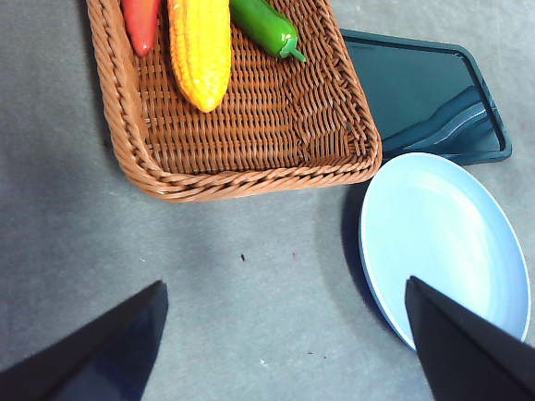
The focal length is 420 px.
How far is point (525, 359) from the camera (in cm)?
7.7
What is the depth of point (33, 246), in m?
0.25
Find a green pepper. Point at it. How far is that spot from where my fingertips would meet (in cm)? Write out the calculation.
Where the fingertips would meet: pixel (291, 289), depth: about 12.3 cm
Green pepper: pixel (260, 18), depth: about 35.7 cm
Ahead = object depth - fingertip depth = 35.7 - 12.3 = 23.4 cm
Right of the fingertips: about -2.5 cm
Down from the fingertips: about -17.4 cm
Straight-line distance = sqrt(ahead^2 + right^2 + down^2) = sqrt(23.4^2 + (-2.5)^2 + (-17.4)^2) = 29.3 cm
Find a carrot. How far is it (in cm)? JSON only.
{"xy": [140, 3], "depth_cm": 31.1}
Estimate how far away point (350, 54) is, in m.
0.45
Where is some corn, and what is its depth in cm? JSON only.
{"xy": [200, 31], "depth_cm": 30.1}
